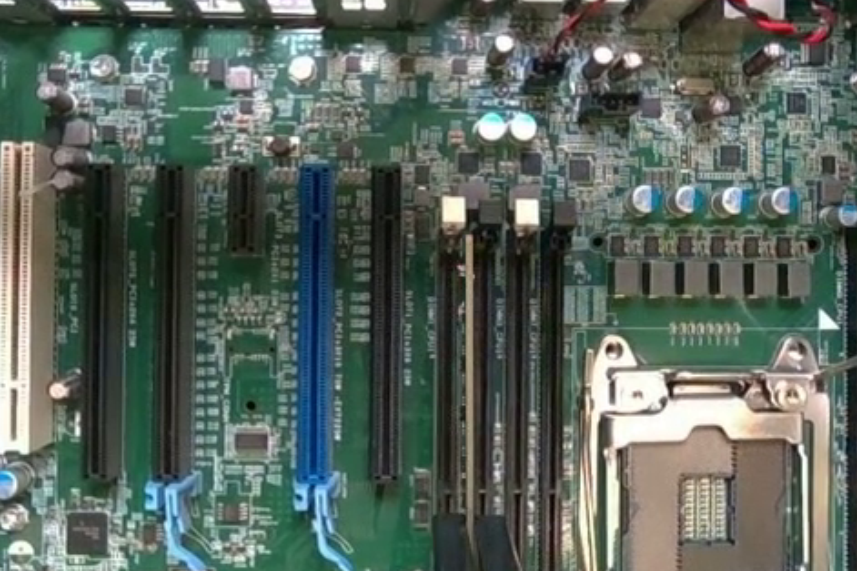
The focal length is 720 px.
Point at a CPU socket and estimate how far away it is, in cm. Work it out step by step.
Position in the image: (712, 460)
Edge pixels: (600, 494), (829, 487)
Apparent size = √((829 - 600)² + (494 - 487)²) = 229 px
True size ≈ 7.0 cm
Depth = focal length × true size / apparent size = 720 × 7.0 / 229 = 22.0 cm
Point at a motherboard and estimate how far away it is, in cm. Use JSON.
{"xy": [299, 295], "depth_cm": 20.3}
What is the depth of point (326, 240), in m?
0.206
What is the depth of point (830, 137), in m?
0.218
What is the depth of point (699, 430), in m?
0.212
